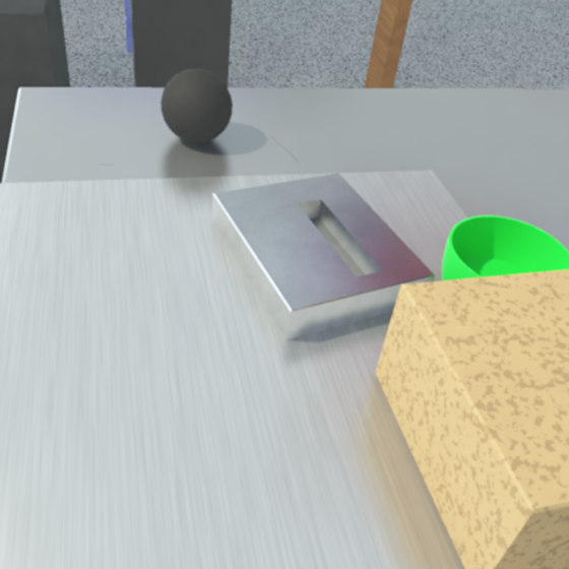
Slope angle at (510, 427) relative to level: 0 degrees
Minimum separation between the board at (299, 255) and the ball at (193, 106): 65 millimetres
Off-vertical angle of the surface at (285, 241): 90 degrees
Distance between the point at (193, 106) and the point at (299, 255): 129 millimetres
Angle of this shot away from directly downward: 49 degrees
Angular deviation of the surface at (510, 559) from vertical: 0 degrees
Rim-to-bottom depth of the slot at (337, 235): 11 millimetres
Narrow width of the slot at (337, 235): 14 millimetres
